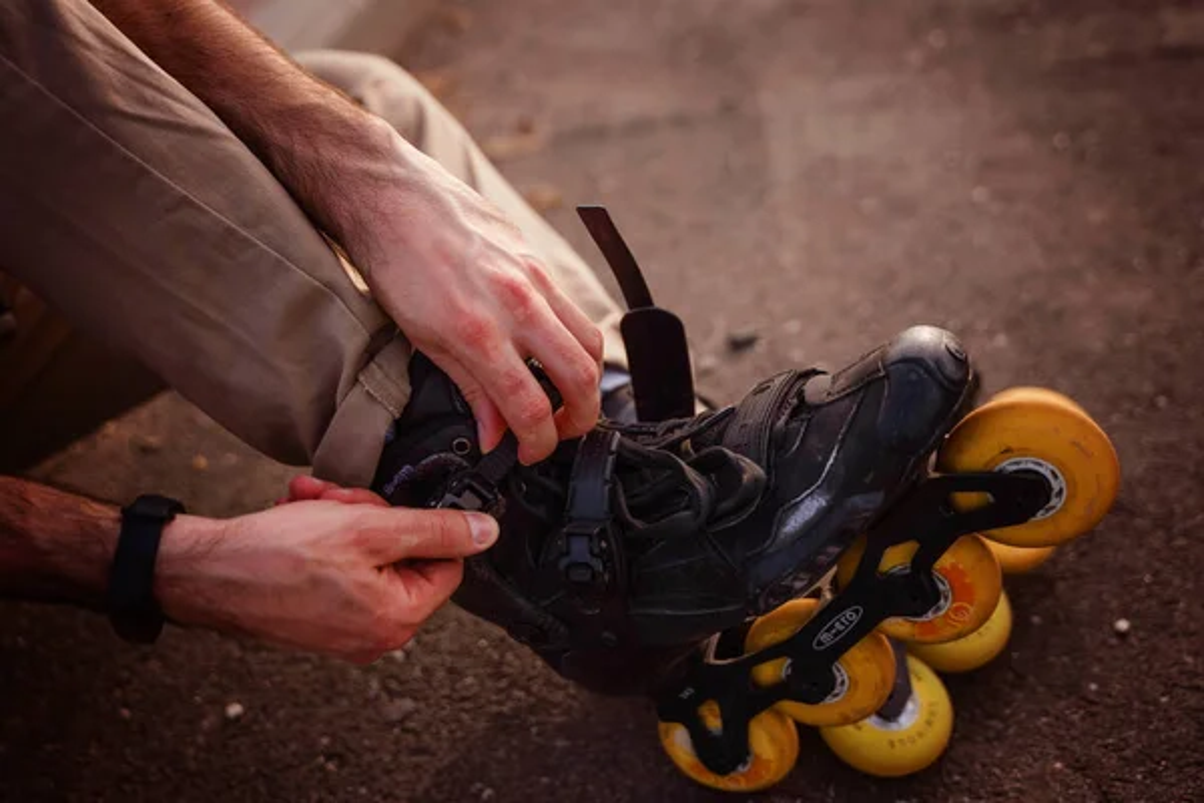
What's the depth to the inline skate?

72.4 cm

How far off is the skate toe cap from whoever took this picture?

69.3 cm

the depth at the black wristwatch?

68.8 cm

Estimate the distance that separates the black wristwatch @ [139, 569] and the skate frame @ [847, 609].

32.4 cm

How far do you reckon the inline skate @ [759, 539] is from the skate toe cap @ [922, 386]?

10.3 cm

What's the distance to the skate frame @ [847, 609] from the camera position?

73.6 cm

